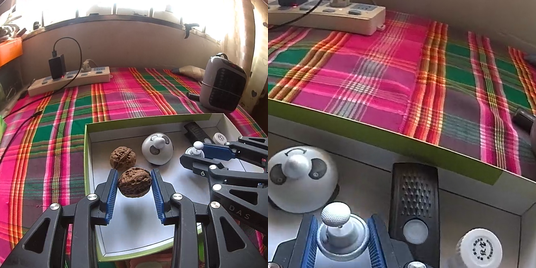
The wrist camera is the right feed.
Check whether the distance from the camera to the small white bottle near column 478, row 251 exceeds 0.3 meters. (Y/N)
N.
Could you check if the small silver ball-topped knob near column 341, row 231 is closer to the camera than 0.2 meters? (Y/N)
Y.
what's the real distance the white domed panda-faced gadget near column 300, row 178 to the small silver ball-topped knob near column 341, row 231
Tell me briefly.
Estimated: 0.045 meters.
